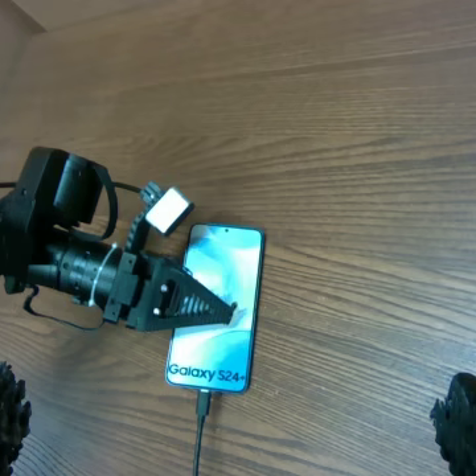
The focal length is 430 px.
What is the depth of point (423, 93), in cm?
40.2
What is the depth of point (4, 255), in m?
0.347
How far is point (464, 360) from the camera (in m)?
0.311
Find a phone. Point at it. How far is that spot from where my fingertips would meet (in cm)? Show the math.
Where the fingertips would meet: pixel (238, 393), depth ≈ 9.5 cm
Phone: pixel (209, 357), depth ≈ 40.1 cm
Ahead = object depth - fingertip depth = 40.1 - 9.5 = 30.6 cm
Right of the fingertips ≈ -2.8 cm
Down from the fingertips ≈ 7.9 cm
Total distance = sqrt(ahead^2 + right^2 + down^2) = sqrt(30.6^2 + (-2.8)^2 + 7.9^2) = 31.7 cm
